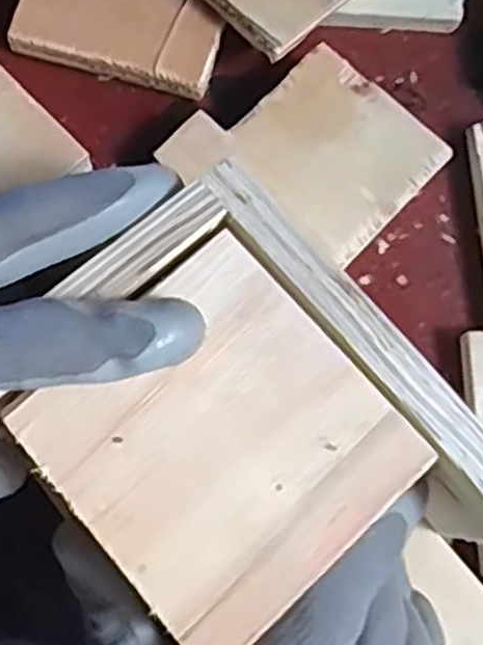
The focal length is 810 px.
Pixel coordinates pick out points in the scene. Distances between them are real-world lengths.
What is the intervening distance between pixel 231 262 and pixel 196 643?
0.107m

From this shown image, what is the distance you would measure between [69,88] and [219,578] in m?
0.226

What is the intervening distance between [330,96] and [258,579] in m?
0.200

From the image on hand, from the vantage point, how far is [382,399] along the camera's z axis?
25.1 centimetres

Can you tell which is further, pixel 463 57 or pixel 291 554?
pixel 463 57

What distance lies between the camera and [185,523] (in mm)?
238

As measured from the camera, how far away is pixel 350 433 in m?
0.248

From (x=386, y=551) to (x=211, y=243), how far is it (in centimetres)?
10.5

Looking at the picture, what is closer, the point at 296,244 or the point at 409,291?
the point at 296,244

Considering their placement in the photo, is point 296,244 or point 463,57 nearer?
point 296,244

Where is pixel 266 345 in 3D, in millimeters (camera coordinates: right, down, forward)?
(7, 6, 251)

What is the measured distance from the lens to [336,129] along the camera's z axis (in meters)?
0.342

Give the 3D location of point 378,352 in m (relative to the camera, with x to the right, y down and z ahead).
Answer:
(0.040, 0.008, 0.252)

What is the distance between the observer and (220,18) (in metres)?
0.346

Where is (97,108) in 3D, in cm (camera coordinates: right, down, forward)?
(-6.5, -9.8, 35.5)

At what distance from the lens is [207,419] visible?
24.4 centimetres

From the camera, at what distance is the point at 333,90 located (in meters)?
0.344

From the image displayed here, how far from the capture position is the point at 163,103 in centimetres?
35.3

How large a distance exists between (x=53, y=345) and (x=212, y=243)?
6.2 cm

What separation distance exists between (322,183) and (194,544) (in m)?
0.163

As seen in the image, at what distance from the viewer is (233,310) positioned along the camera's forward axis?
251 mm
